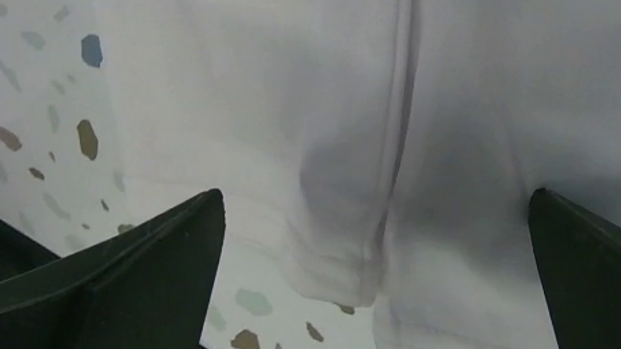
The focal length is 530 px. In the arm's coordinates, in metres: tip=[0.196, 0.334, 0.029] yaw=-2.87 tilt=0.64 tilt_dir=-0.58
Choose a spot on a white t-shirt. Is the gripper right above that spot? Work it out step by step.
White t-shirt: at (384, 23)
Going straight down, the gripper lands at: (404, 176)
Offset right in the picture ≈ -0.007 m
Offset up in the picture ≈ 0.047 m
Picture right, in the arm's axes = (cos(yaw), sin(yaw)) = (cos(-2.87), sin(-2.87)) = (-0.963, -0.268)
Picture up, in the arm's axes = (-sin(yaw), cos(yaw)) = (0.268, -0.963)
Move = offset right × picture right + offset up × picture up = -0.007 × (-0.963, -0.268) + 0.047 × (0.268, -0.963) = (0.019, -0.043) m
Target = tip + move = (0.196, 0.334) + (0.019, -0.043) = (0.215, 0.291) m
Length of the move = √(0.019² + (-0.043)²) = 0.047 m
Lined up (within 0.02 m)? 0.047 ≥ 0.02, so no
